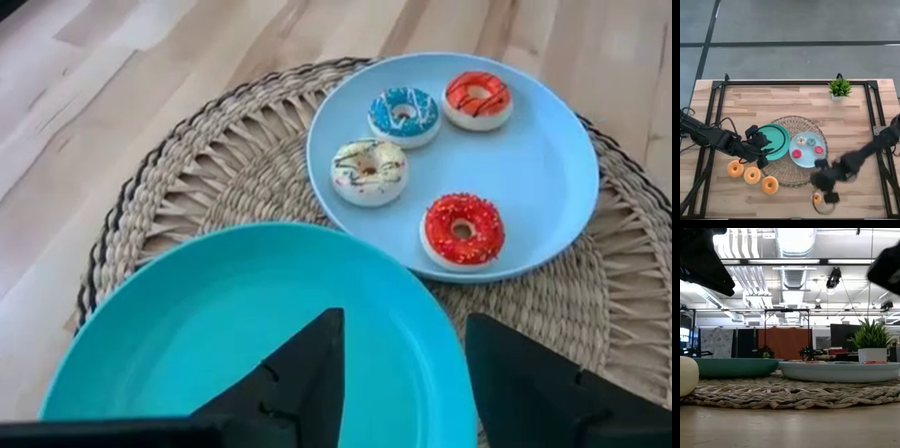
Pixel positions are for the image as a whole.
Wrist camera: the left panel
1. What lateral offset do the fingertips have to make up to be aligned with the smooth light-blue plate near (x=547, y=165) in centimetres? Use a full sentence.
Centering the tool tip on the smooth light-blue plate near (x=547, y=165) calls for a sideways translation of 11.1 centimeters right.
2. What two moves in the plane perpendicular to the gripper's axis would put the TCP in line with the glossy green plate near (x=203, y=331) in centimetres? Use a full sentence.
In the plane normal to the approach direction, the tool must move to align with the glossy green plate near (x=203, y=331) by 10.3 centimeters left and 7.0 centimeters down.
3. Quick check: fingertips to the smooth light-blue plate near (x=547, y=165), along the approach axis, how far in centimetres? Use a full sentence.
The smooth light-blue plate near (x=547, y=165) lies ahead of the gripper tips, along the gripper axis, by 21.5 centimeters.
4. In gripper-forward terms, how far away is the glossy green plate near (x=203, y=331) from the tips in centimetres? Use a full sentence.
The fingertips would come level with the glossy green plate near (x=203, y=331) after a forward move of 11.9 centimeters.
